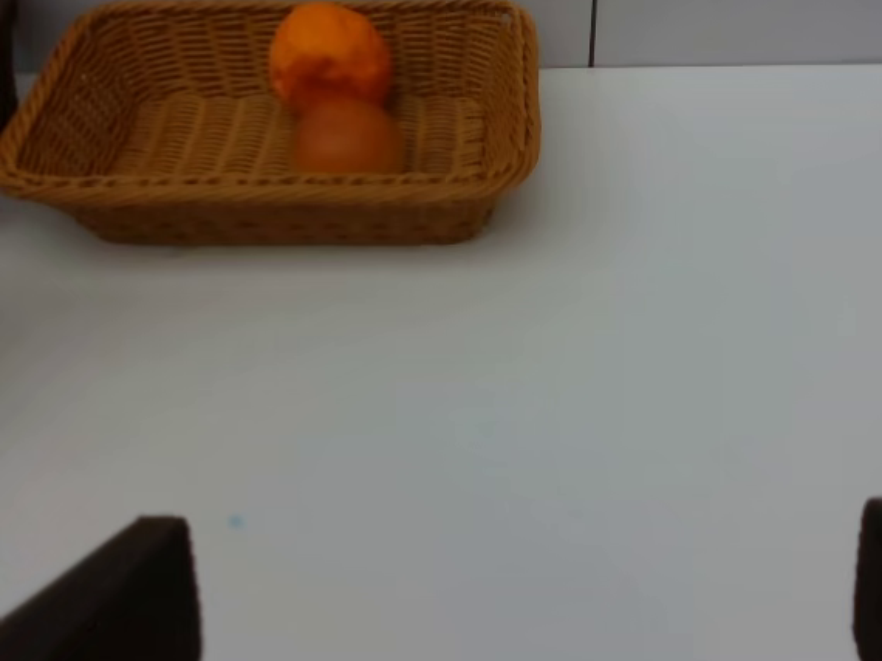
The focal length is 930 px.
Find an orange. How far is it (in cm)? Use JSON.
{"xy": [328, 51], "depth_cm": 55.9}
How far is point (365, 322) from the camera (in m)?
0.513
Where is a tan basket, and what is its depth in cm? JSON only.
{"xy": [149, 132], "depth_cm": 62.4}
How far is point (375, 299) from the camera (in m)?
0.525
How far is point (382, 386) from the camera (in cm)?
48.1
